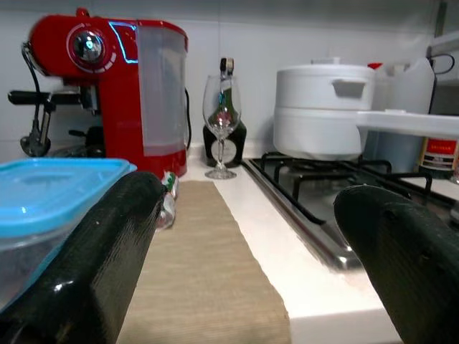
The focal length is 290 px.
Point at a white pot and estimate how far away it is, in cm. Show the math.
Position in the image: (311, 86)
Edge pixels: (277, 85), (374, 88)
Span in pixels = sqrt((374 - 277)^2 + (88 - 85)^2) = 97 px
Physical span: about 17.2 cm
Depth = focal length * physical span / span in pixels = 290 * 17.2 / 97 = 51.4 cm
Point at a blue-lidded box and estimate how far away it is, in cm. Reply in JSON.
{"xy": [46, 193], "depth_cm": 21.2}
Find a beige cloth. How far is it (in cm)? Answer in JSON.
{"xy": [204, 292], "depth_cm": 22.6}
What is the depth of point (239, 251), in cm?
28.8
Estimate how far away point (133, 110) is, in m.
0.48
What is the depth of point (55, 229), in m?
0.17
